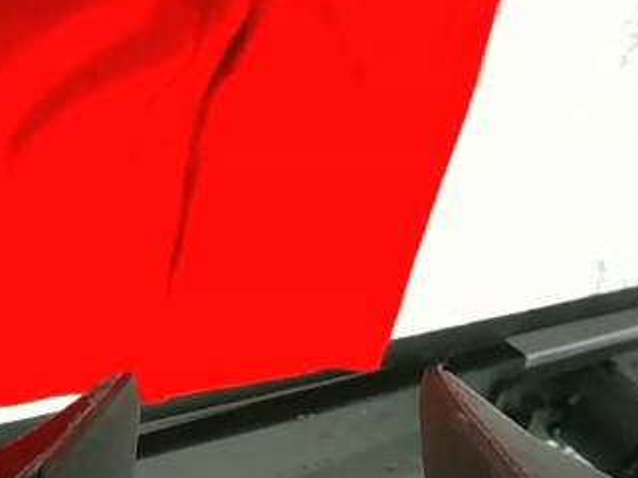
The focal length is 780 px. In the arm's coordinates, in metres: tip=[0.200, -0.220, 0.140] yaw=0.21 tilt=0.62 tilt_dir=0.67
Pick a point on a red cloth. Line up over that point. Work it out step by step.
Red cloth: at (159, 60)
Going straight down, the gripper lands at: (48, 154)
Gap right in the picture ≈ 0.040 m
Gap up in the picture ≈ 0.022 m
Picture right, in the arm's axes = (cos(yaw), sin(yaw)) = (cos(0.21), sin(0.21)) = (0.978, 0.208)
Picture up, in the arm's axes = (-sin(yaw), cos(yaw)) = (-0.208, 0.978)
Move = gap right × picture right + gap up × picture up = 0.040 × (0.978, 0.208) + 0.022 × (-0.208, 0.978) = (0.035, 0.030) m
Target = tip + move = (0.200, -0.220) + (0.035, 0.030) = (0.235, -0.190) m
Length of the move = √(0.035² + 0.030²) = 0.046 m
Already lined up (within 0.02 m)? 0.046 ≥ 0.02, so no
